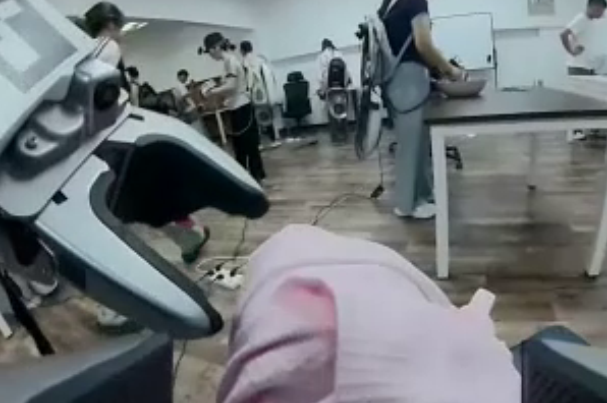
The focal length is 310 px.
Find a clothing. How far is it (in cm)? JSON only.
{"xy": [408, 92], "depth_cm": 171.1}
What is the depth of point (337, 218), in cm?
208.1
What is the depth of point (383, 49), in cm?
168.8
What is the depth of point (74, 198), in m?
0.12
